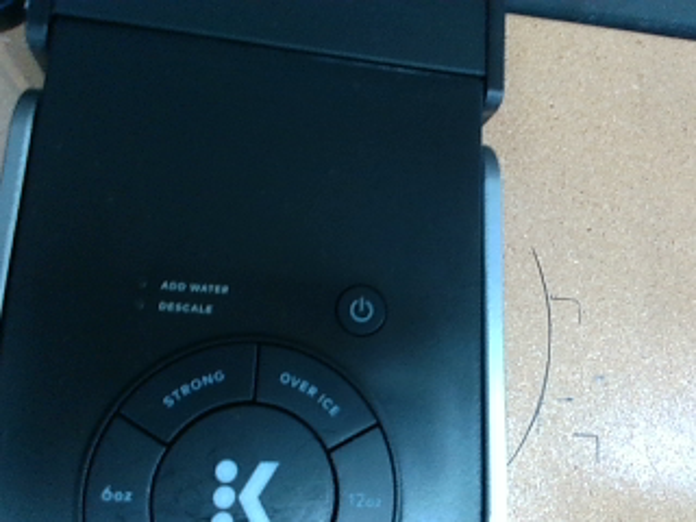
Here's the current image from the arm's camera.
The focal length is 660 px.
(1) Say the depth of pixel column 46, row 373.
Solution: It's roughly 142 mm from the lens.
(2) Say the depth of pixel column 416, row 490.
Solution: It's roughly 151 mm from the lens.
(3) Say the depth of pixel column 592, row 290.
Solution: It's roughly 508 mm from the lens.
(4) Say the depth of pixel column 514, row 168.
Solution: It's roughly 515 mm from the lens.
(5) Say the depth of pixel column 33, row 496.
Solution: It's roughly 137 mm from the lens.
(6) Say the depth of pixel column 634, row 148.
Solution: It's roughly 539 mm from the lens.
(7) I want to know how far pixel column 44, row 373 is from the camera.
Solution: Maybe 142 mm.
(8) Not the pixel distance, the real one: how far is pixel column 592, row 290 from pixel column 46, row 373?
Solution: 440 mm or so.
